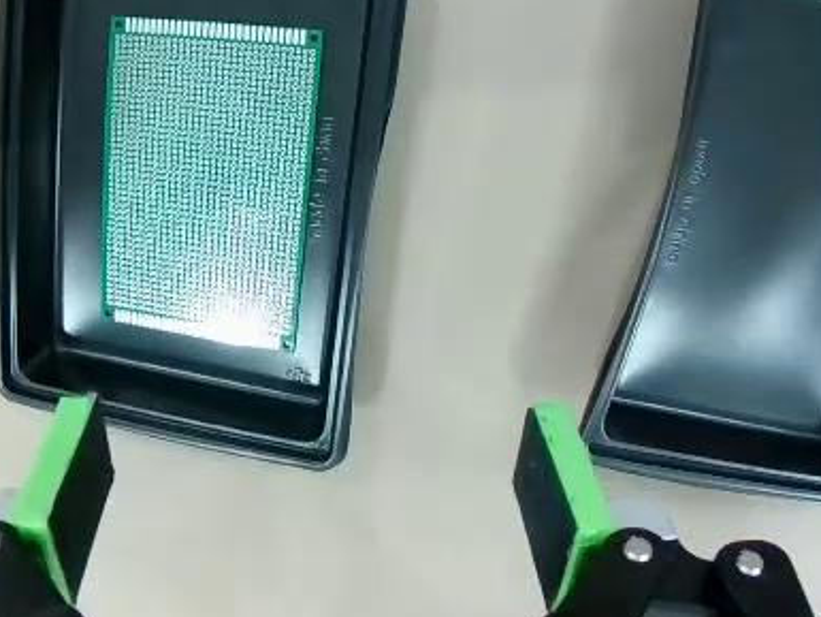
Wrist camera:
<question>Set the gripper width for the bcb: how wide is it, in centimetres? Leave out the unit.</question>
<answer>7.9</answer>
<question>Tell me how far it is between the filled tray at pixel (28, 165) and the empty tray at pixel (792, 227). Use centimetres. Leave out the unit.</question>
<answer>28.3</answer>
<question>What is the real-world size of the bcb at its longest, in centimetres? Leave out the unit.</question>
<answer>11.9</answer>
